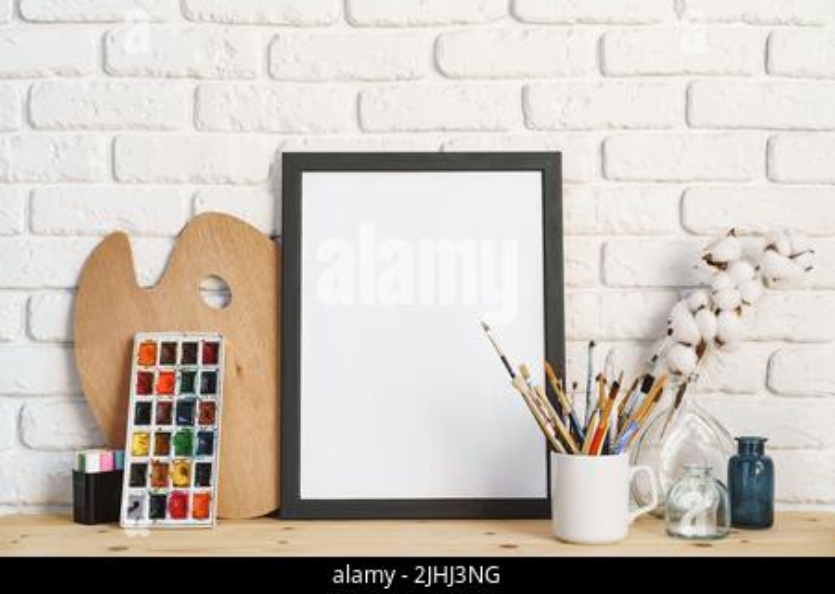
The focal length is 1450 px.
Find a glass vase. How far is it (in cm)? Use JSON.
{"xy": [680, 448], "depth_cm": 158.8}
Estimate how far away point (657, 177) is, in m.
1.639
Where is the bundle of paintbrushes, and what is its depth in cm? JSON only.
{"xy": [600, 409], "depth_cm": 148.9}
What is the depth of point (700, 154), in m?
1.641
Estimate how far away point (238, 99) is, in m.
1.646
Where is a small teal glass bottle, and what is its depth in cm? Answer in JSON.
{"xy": [750, 485], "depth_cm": 154.7}
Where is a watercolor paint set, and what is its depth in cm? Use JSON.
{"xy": [173, 431], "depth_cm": 157.0}
